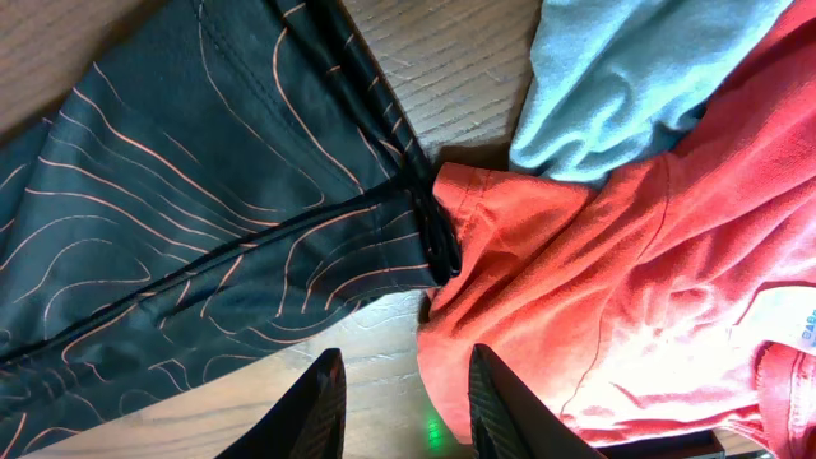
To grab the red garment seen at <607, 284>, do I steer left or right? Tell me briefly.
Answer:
From what I can see, right.
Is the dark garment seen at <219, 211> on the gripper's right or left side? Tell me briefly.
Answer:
The answer is left.
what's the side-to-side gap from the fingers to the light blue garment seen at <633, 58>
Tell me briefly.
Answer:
From here, 72 mm to the right.
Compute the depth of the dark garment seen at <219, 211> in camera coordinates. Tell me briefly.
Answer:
Looks like 177 mm.
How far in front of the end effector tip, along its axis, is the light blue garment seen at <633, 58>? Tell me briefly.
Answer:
Something like 70 mm.
